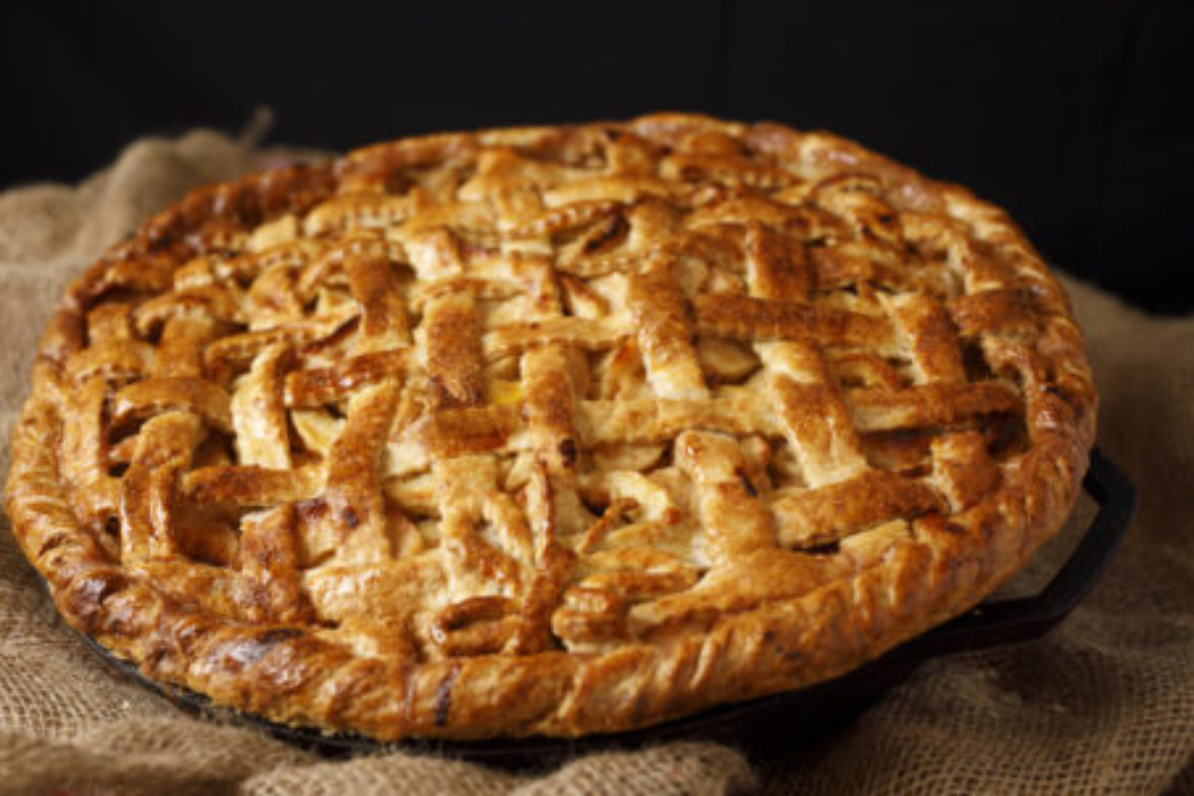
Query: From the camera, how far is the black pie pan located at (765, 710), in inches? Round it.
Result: About 18 inches.
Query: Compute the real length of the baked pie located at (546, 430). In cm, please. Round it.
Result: It comes to about 28 centimetres.
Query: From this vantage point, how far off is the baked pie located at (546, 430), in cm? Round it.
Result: Somewhere near 50 centimetres.
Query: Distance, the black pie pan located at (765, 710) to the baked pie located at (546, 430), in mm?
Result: My estimate is 91 millimetres.
